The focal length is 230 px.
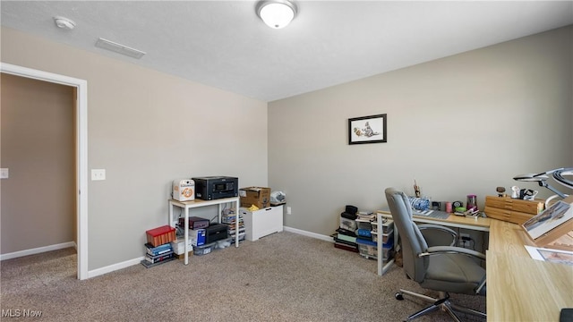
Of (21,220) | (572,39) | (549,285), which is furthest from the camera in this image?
(21,220)

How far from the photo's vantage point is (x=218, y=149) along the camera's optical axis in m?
3.69

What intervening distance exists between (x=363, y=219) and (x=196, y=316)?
6.74 feet

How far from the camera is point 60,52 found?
90.4 inches

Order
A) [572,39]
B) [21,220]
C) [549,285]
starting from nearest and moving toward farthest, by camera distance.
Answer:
[549,285], [572,39], [21,220]

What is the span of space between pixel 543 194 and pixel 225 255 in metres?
3.44

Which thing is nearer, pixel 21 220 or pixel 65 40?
pixel 65 40

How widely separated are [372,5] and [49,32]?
2.82 meters

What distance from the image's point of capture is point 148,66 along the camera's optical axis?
282 cm

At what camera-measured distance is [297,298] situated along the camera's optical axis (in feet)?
6.89

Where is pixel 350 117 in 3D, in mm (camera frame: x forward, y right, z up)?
(3371, 927, 628)

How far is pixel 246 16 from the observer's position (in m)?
1.87

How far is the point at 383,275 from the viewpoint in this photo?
2.50 m

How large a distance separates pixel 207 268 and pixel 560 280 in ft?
9.02

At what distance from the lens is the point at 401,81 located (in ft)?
9.58

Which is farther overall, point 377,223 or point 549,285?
point 377,223

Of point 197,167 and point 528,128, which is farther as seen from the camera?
point 197,167

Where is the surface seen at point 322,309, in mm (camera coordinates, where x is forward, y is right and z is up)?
(1948, 303, -1239)

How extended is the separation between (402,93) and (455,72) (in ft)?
1.81

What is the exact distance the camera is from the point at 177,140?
3180 mm

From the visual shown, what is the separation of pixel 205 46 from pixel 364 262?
299 cm

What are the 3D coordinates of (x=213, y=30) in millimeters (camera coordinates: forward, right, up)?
(2076, -650, 1161)

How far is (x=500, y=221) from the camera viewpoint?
203cm
